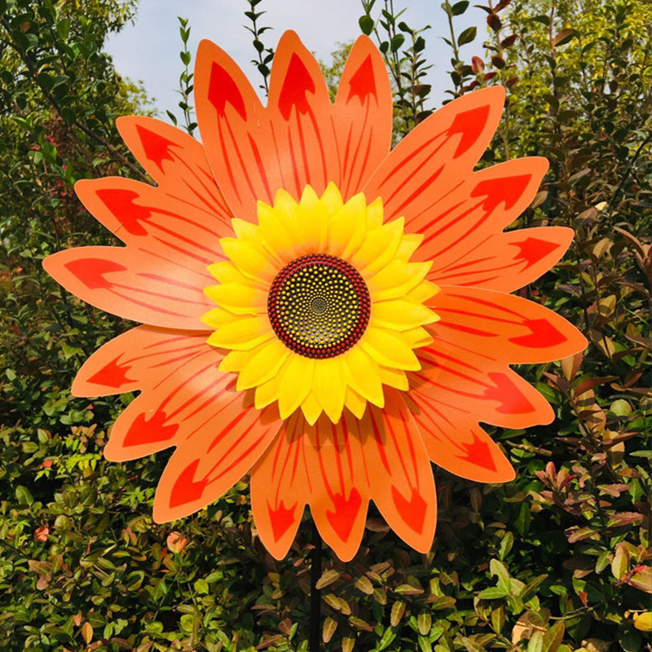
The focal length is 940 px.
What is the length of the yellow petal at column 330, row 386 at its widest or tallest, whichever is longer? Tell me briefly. Around 2 inches long.
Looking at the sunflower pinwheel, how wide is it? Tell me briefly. 17 inches or so.
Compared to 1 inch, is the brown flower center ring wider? yes
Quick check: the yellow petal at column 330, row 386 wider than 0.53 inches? yes
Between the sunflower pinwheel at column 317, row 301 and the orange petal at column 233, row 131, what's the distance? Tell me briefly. ~7 inches
